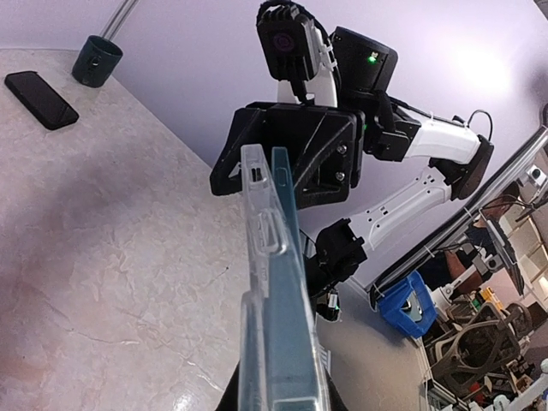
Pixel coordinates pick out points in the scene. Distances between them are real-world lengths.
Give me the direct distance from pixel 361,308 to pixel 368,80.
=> The distance from pixel 361,308 to pixel 368,80 is 58.5 cm.
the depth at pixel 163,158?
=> From the look of it, pixel 163,158 is 54.4 cm from the camera.
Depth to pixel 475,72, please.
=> Pixel 475,72 appears at a camera distance of 56.1 cm.
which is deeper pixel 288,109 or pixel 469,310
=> Comparing pixel 469,310 and pixel 288,109, the more distant object is pixel 469,310.
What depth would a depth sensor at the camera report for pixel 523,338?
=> In camera coordinates, pixel 523,338 has a depth of 156.5 cm.
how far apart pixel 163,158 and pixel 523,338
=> The distance separating pixel 163,158 and pixel 523,338 is roughly 254.8 cm.
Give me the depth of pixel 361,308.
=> Looking through the camera, pixel 361,308 is about 69.6 cm away.
